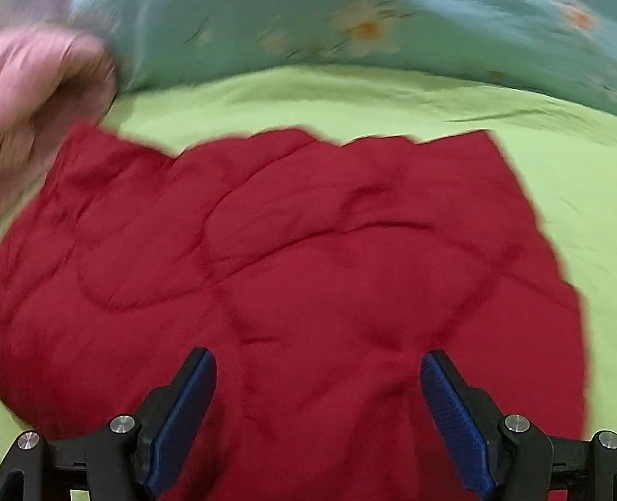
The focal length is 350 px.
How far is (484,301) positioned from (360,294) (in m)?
0.062

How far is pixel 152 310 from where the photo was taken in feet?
0.576

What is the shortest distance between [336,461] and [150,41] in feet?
2.370

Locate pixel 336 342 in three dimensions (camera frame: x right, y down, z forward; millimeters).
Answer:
(12, 41, 151)

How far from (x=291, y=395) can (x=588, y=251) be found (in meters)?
0.292

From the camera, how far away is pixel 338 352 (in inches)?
5.82

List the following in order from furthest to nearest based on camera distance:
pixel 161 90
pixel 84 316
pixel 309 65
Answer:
pixel 161 90 > pixel 309 65 > pixel 84 316

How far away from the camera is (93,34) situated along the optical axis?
1.817ft

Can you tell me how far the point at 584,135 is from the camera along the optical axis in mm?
354

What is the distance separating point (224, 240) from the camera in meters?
0.206

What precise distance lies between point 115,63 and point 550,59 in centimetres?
81.3

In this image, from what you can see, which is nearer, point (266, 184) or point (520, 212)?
point (520, 212)

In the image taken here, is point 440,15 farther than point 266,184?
Yes

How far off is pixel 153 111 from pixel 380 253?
59.9 cm

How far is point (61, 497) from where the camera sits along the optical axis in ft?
0.175

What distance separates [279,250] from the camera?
192mm

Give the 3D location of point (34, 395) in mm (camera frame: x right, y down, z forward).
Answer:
(-188, 98, 170)

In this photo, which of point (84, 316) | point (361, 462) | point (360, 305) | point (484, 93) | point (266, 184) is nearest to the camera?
point (361, 462)

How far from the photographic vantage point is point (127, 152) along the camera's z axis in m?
0.299

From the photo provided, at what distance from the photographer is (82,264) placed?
8.51 inches

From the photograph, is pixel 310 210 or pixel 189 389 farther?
pixel 310 210

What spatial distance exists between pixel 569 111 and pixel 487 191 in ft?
1.098

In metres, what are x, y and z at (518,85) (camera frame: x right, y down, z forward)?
(0.304, -0.244, 0.406)
